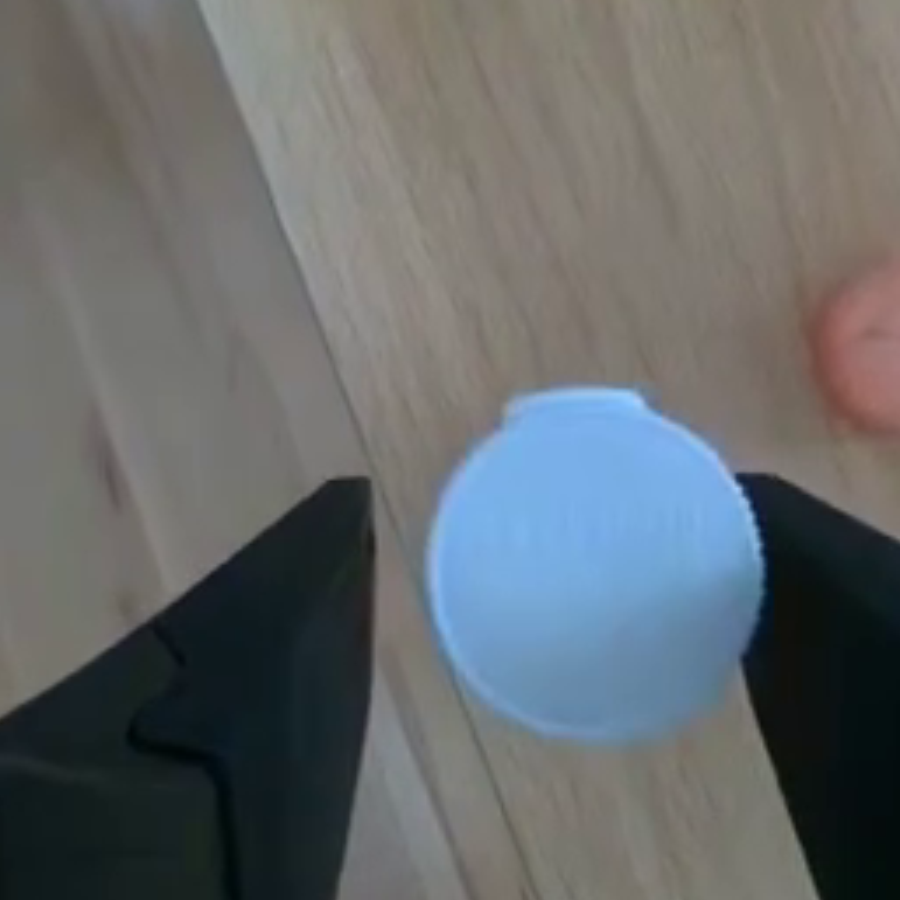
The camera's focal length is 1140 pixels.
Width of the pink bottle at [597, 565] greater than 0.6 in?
yes
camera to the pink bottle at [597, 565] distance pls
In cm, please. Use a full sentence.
Along the camera's viewing axis, the pink bottle at [597, 565] is 9 cm out.
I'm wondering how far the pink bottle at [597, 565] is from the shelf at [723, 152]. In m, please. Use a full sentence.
The estimated distance from the pink bottle at [597, 565] to the shelf at [723, 152] is 0.08 m.
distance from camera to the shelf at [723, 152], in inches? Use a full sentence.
The distance between the lens and the shelf at [723, 152] is 6 in.
